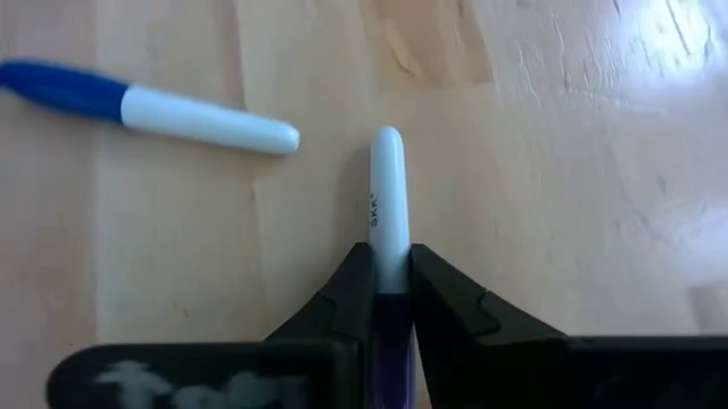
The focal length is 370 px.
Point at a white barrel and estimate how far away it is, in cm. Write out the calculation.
Position in the image: (163, 113)
Edges: (122, 104), (298, 141)
Size in the image = sqrt((298 - 122)^2 + (141 - 104)^2) = 180 px
Actual size ≈ 4.4 cm
Depth = focal length * actual size / size in the image = 370 * 4.4 / 180 = 9.0 cm
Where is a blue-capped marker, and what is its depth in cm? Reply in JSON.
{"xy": [69, 90], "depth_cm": 9.0}
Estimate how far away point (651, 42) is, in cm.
12.0
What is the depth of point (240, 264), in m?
0.092
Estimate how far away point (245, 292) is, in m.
0.091
